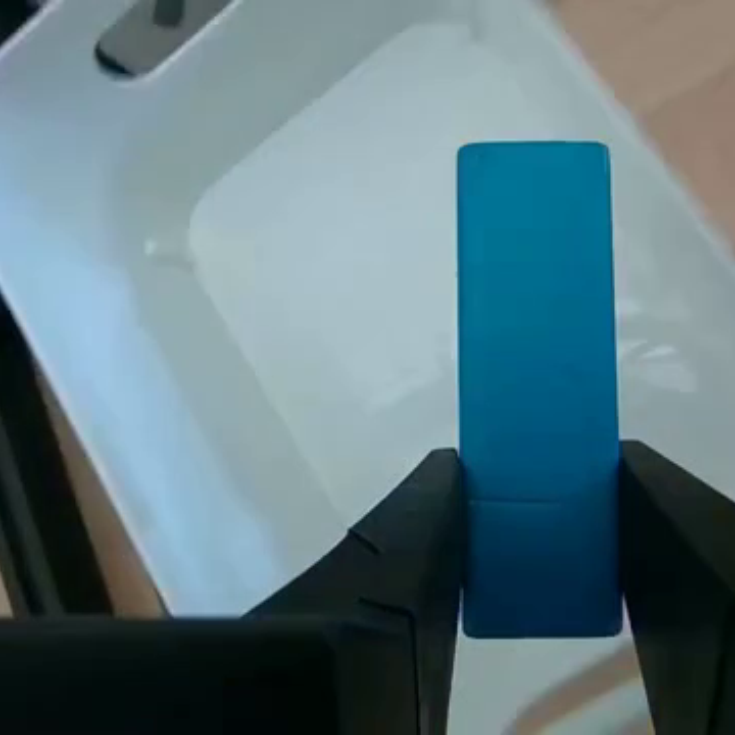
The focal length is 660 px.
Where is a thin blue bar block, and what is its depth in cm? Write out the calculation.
Location: (540, 376)
Edges: (534, 144), (543, 636)
Span in pixels = √((543 - 534)² + (636 - 144)²) = 492 px
Physical span ≈ 7.4 cm
Distance from the camera = focal length × physical span / span in pixels = 660 × 7.4 / 492 = 9.9 cm
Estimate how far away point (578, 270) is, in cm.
10.1
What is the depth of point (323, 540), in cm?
20.7
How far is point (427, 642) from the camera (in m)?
0.068
